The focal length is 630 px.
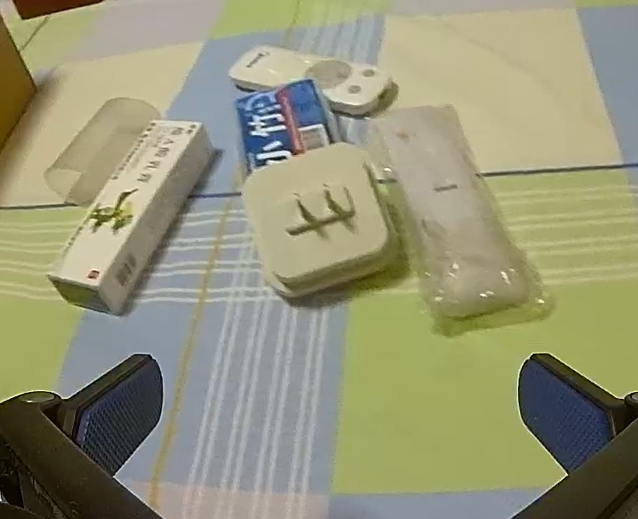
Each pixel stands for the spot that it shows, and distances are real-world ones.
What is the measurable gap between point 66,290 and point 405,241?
0.181 m

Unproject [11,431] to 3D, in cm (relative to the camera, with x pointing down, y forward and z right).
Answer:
(2.6, 8.3, -4.4)

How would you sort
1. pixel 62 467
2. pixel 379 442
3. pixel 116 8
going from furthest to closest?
pixel 116 8 > pixel 379 442 > pixel 62 467

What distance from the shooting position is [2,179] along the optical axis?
16.79 inches

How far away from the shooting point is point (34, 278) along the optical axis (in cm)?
35.4

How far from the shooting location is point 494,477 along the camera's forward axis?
23.1cm

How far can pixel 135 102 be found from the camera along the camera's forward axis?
40.3 cm

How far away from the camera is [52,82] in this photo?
1.645ft

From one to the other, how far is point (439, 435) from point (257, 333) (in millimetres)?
100

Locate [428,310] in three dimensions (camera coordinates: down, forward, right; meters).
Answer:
(0.024, 0.288, 0.050)

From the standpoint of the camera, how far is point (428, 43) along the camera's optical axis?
0.422 meters

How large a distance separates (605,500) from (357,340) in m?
0.221

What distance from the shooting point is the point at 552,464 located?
228 millimetres

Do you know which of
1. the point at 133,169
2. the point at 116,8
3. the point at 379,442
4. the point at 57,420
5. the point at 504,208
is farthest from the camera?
the point at 116,8

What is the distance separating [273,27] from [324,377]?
12.19 inches

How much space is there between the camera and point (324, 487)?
244 mm

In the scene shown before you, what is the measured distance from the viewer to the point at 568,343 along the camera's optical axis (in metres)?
0.260

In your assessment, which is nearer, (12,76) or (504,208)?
(504,208)

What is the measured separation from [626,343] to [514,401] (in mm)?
57

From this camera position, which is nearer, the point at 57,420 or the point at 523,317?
the point at 57,420

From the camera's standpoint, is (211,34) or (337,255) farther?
(211,34)

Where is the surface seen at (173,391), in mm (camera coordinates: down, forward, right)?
(62, 287, -68)

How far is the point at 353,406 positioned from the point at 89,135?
256 millimetres
